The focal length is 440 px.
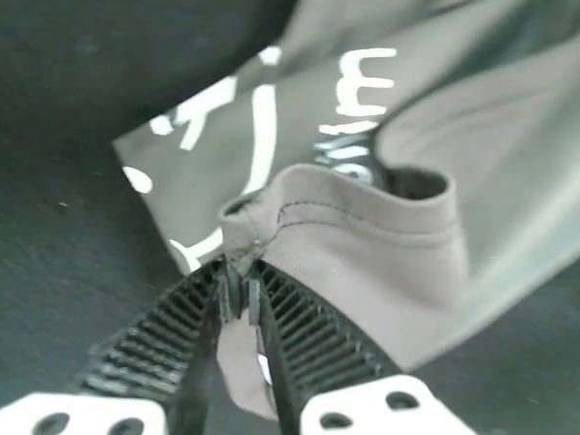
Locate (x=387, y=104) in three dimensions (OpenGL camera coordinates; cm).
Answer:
(3.5, 4.1, -15.8)

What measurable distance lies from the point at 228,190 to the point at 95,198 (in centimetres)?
7.6

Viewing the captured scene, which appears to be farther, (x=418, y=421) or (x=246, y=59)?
(x=246, y=59)

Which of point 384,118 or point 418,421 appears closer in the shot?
point 418,421

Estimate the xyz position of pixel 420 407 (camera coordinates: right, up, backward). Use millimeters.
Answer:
(22, -31, -73)

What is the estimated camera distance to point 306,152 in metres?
0.162

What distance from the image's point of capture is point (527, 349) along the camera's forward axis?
0.205 meters

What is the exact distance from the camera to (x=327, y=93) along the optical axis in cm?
15.7

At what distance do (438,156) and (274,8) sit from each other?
0.088 meters

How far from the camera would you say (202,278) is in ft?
0.382

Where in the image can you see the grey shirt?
[388, 223]

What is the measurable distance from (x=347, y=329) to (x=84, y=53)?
6.50 inches

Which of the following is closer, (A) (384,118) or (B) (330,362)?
(B) (330,362)

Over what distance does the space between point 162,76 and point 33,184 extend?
7.9 cm

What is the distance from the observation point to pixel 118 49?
0.607 ft

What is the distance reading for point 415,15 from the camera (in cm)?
16.0

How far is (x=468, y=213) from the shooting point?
16.8cm

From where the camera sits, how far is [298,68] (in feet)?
0.526
